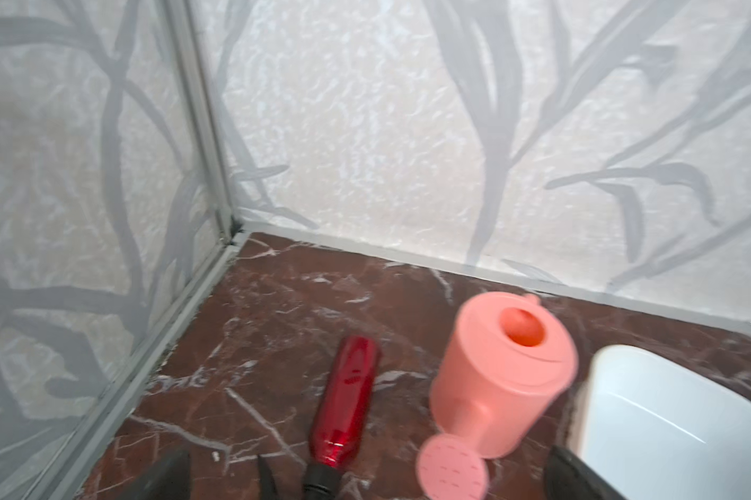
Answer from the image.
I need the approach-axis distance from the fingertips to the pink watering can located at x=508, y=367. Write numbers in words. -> Fifteen centimetres
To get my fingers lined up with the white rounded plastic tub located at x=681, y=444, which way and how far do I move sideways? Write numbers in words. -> Right thirty-two centimetres
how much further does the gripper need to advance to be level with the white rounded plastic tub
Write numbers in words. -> Eighteen centimetres
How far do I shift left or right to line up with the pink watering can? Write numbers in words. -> Right eleven centimetres
